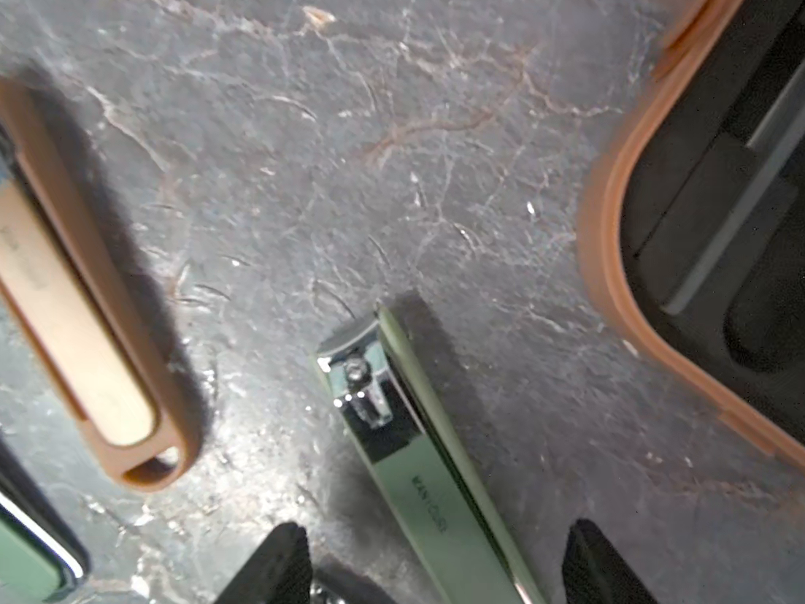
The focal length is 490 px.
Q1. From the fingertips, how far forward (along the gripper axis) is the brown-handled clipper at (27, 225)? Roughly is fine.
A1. I'd say 3 centimetres.

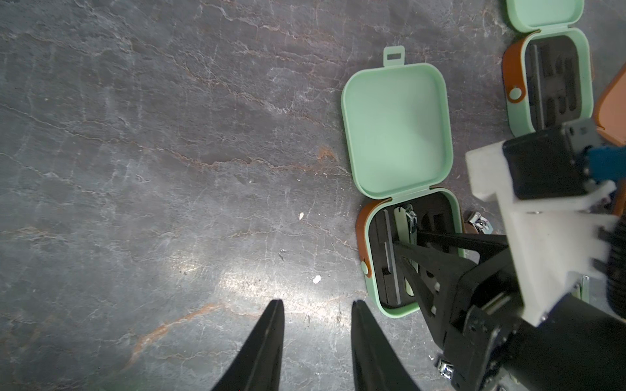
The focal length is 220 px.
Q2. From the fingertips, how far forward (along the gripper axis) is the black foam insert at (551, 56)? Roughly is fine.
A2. I'd say 22 centimetres.

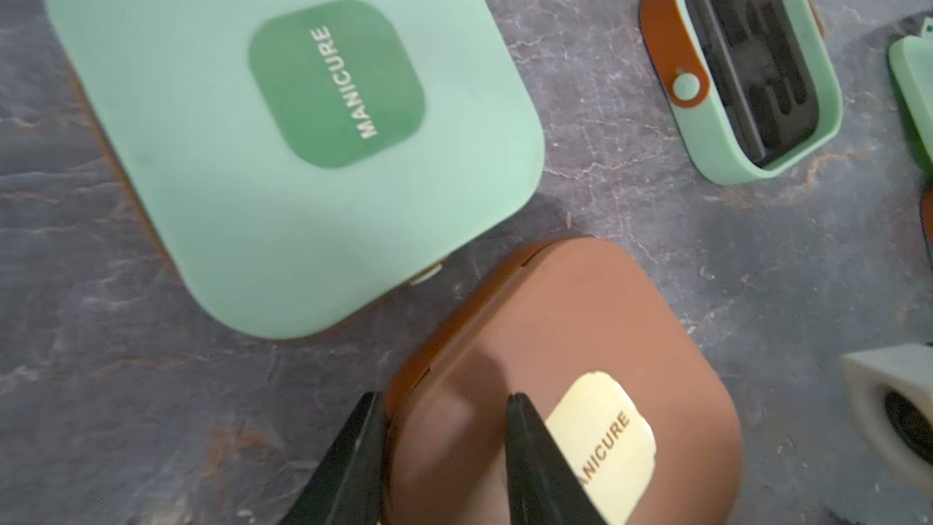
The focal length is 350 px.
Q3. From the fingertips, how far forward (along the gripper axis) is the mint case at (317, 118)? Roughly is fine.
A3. I'd say 3 centimetres.

